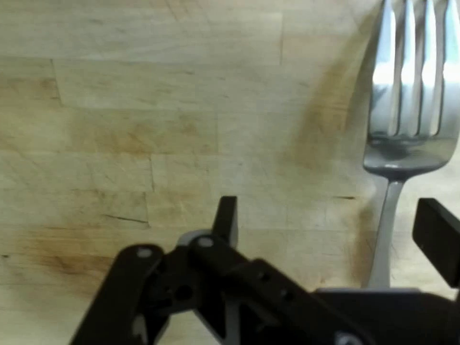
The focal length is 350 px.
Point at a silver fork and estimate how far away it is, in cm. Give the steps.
Position in the image: (408, 149)
Edges: (367, 139), (454, 147)
Size in pixels = sqrt((454 - 367)^2 + (147 - 139)^2) = 87 px
Real size ≈ 4.1 cm
Distance = focal length * real size / size in pixels = 350 * 4.1 / 87 = 16.5 cm
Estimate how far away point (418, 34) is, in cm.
15.0
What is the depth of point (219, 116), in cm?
17.3
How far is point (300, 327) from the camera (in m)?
0.07
